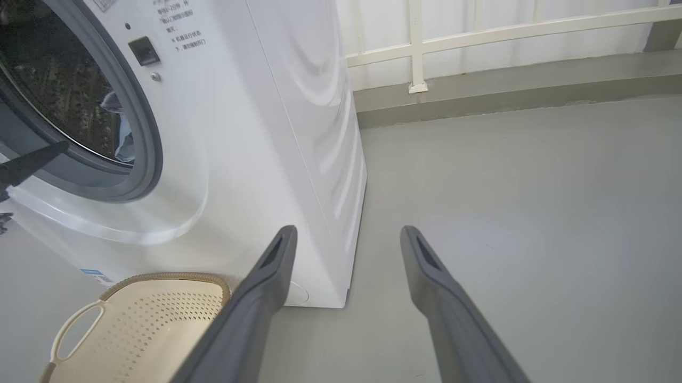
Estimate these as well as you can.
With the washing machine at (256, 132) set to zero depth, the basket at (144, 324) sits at 245 mm.
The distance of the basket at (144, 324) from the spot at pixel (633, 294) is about 827 mm.
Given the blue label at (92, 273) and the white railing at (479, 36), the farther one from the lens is the white railing.
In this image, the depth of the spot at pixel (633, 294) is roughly 363 mm.
